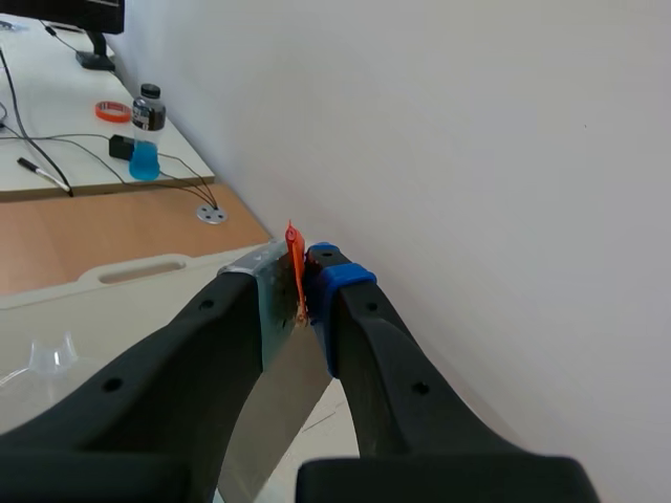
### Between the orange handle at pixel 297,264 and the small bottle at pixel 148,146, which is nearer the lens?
The orange handle

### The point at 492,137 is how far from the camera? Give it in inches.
About 22.3 in

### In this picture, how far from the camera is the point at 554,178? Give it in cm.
About 52.0 cm

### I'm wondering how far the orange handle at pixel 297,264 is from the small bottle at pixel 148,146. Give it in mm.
About 965 mm

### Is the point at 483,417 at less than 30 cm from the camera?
Nope

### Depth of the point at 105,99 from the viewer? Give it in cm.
About 118.9 cm

